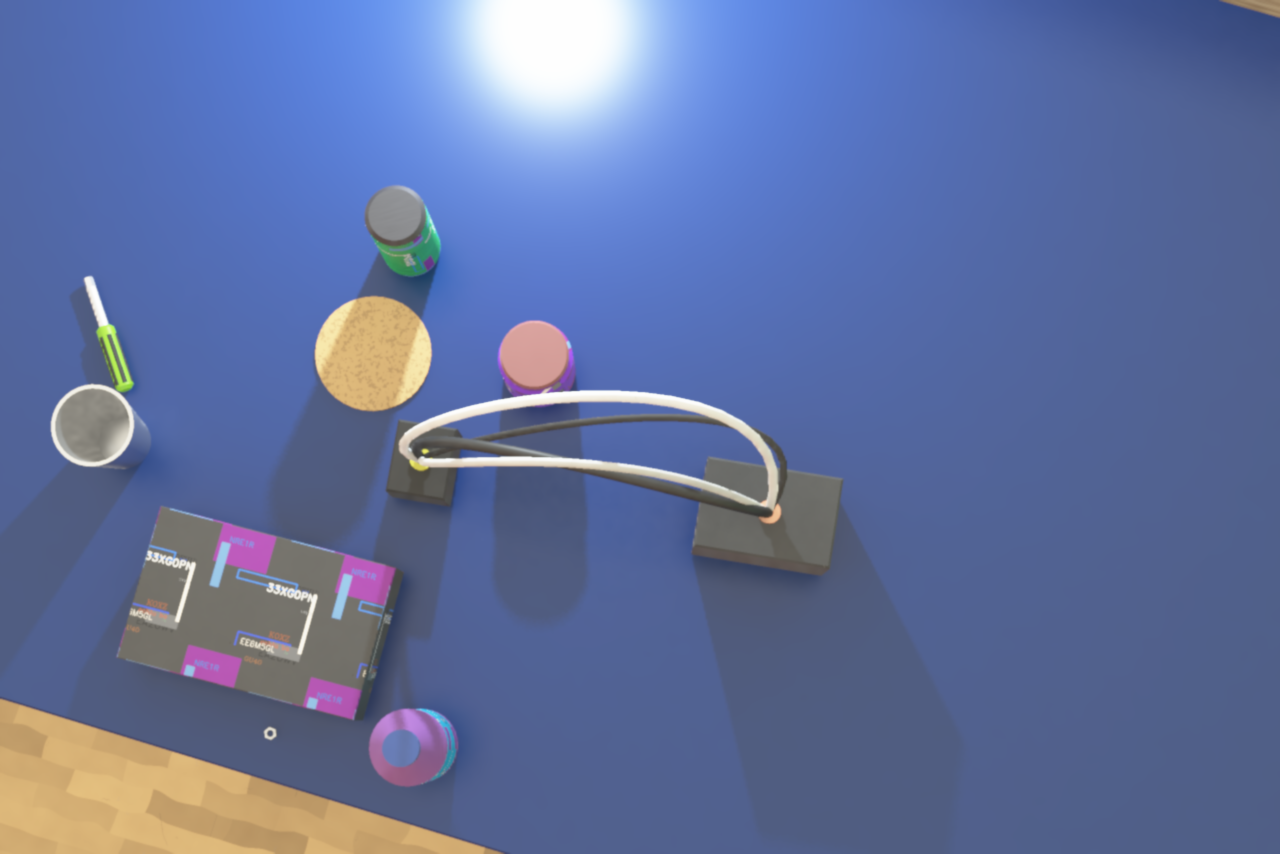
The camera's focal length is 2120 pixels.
[request] For this image, determine the depth of the screwdriver at x=109, y=342. Reply in plain English.
[reply] I'd say 191 centimeters.
[request] depth from camera for the spot at pixel x=345, y=619
Reply in plain English.
[reply] About 183 centimeters from the camera.
[request] Distance, the jar at x=536, y=360 to the box at x=261, y=614? Reply in plain English.
[reply] It comes to 32 centimeters.
[request] Tell me the distance from the viewpoint to the jar at x=536, y=360. Reply in plain English.
[reply] Approximately 183 centimeters.
[request] Estimate the distance from the camera to the box at x=261, y=614. Reply in plain English.
[reply] About 183 centimeters from the camera.
[request] What's the distance to the cup at x=99, y=429 from the camera position? Reply in plain English.
[reply] Estimated at 191 centimeters.
